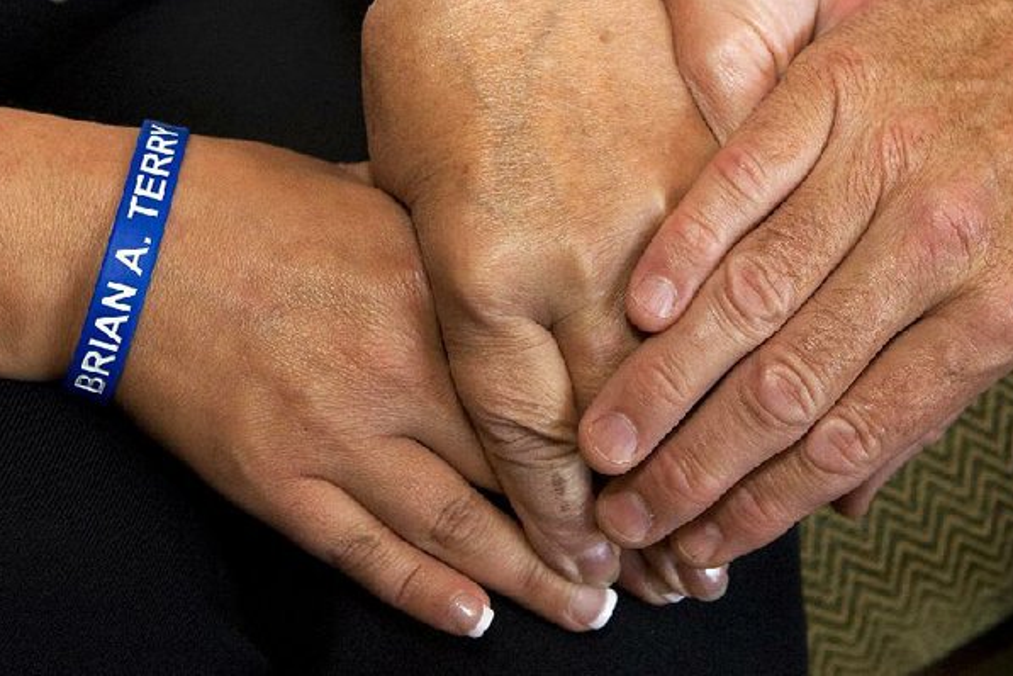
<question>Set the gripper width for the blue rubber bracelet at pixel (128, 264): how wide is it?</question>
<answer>~1.0 centimetres.</answer>
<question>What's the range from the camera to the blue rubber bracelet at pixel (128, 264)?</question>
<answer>~42.7 centimetres.</answer>
